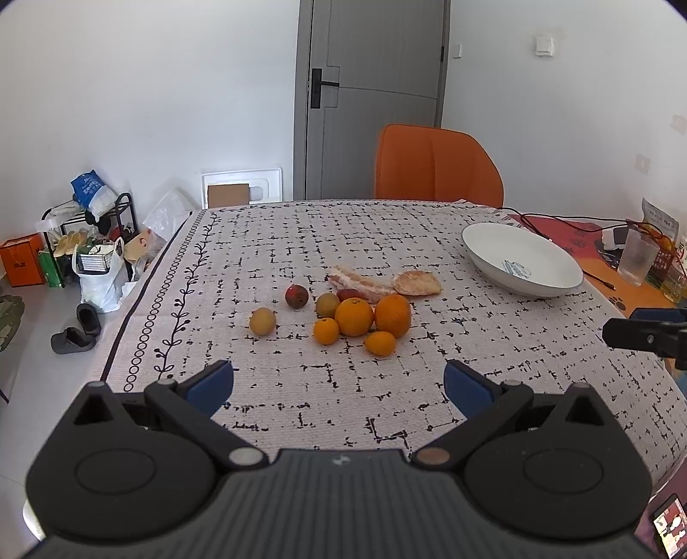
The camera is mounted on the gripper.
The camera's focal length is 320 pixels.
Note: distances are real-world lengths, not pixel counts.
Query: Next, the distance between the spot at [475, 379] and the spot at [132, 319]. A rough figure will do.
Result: about 344 millimetres
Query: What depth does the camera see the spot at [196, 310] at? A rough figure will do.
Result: about 331 millimetres
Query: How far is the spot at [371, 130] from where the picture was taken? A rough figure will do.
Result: about 1707 millimetres
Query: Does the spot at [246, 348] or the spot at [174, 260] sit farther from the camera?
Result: the spot at [174, 260]
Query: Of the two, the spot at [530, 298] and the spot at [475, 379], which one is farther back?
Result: the spot at [530, 298]
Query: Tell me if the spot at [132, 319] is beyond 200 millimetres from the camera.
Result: yes
